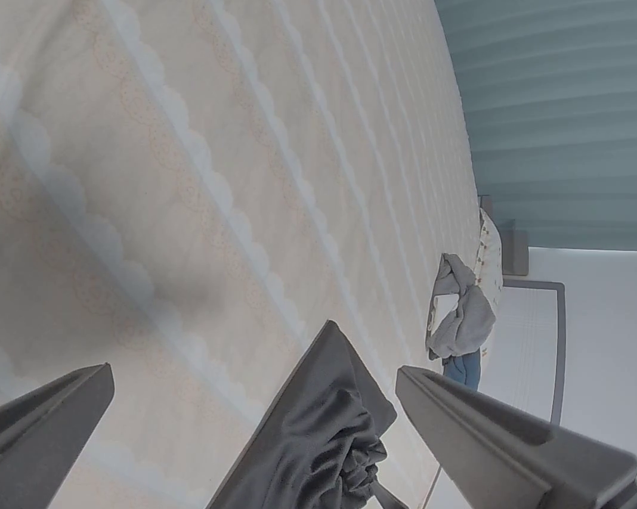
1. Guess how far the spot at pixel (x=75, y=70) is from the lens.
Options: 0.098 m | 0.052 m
0.098 m
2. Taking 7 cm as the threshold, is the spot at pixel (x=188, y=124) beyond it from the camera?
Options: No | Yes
Yes
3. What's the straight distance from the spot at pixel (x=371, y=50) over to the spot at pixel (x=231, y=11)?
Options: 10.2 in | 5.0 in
10.2 in
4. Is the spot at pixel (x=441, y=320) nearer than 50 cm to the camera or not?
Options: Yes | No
No
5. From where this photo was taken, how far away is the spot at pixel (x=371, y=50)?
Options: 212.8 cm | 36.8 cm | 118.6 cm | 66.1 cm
36.8 cm
